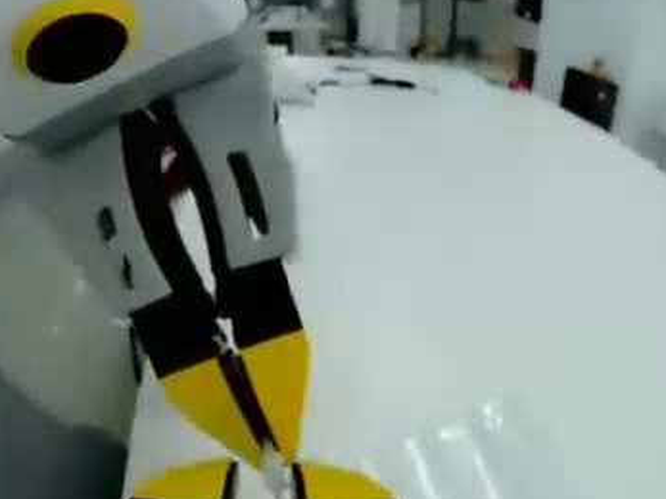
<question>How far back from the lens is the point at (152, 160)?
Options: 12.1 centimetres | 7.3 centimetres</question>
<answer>12.1 centimetres</answer>
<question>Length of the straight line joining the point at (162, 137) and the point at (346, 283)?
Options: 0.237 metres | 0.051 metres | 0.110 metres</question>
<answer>0.237 metres</answer>
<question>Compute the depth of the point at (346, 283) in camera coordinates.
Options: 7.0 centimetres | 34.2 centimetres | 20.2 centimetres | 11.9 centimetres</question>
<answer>34.2 centimetres</answer>
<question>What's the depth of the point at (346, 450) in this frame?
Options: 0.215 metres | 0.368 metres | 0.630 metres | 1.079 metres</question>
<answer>0.215 metres</answer>
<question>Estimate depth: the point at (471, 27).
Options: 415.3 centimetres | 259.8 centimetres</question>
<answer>415.3 centimetres</answer>
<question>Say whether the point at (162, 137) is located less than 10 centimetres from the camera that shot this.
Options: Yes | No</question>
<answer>No</answer>
